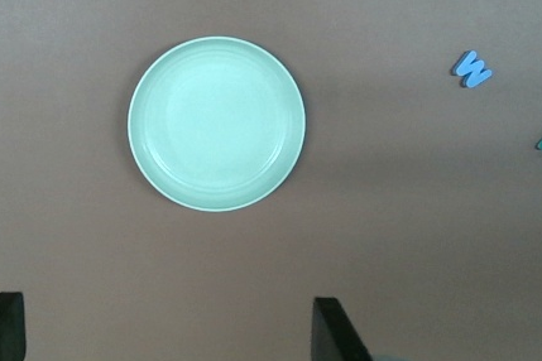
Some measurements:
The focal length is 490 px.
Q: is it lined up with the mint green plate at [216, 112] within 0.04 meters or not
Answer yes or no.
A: No.
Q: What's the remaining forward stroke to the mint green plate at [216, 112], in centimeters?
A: About 41.2 centimeters.
